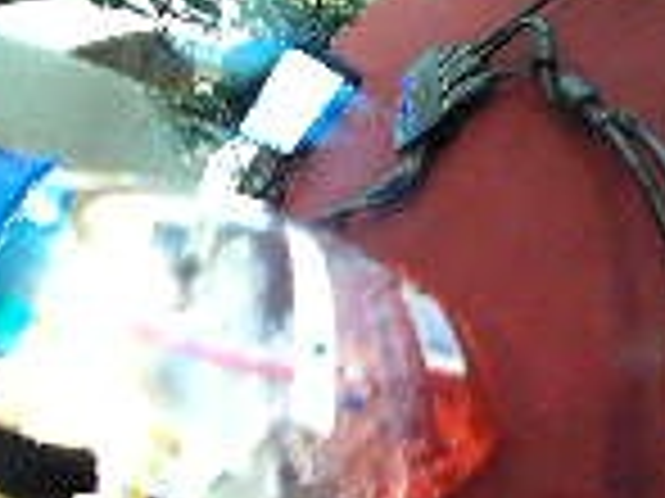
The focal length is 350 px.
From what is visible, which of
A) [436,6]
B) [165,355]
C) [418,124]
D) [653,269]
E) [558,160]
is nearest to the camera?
[165,355]

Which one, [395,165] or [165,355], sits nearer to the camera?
[165,355]

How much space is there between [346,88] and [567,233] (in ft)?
1.048

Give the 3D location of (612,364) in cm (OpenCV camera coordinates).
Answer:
(8.7, 3.3, 8.3)

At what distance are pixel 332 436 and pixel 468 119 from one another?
0.195 meters

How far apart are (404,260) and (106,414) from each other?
0.550 ft

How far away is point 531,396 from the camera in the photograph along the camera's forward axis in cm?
10.2

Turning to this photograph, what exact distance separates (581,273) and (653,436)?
0.200 feet

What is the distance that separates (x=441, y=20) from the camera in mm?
290

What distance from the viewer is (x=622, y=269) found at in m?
0.092

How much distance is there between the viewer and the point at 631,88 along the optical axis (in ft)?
0.361

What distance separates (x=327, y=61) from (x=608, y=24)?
286 mm

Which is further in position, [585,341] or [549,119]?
[549,119]

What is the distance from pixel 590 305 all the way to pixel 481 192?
0.272 feet

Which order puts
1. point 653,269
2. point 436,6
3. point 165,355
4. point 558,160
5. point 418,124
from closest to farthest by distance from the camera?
point 165,355 < point 653,269 < point 558,160 < point 418,124 < point 436,6

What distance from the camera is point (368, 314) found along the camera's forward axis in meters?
0.083

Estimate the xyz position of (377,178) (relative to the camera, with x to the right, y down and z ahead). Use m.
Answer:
(0.033, -0.053, 0.261)

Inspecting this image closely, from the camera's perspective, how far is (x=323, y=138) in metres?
0.425

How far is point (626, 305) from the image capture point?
0.087 meters

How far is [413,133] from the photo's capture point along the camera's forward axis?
206mm

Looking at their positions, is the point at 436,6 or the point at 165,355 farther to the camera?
the point at 436,6

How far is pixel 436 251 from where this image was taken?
0.177 metres

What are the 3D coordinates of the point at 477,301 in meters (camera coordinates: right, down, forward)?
(0.062, 0.021, 0.142)
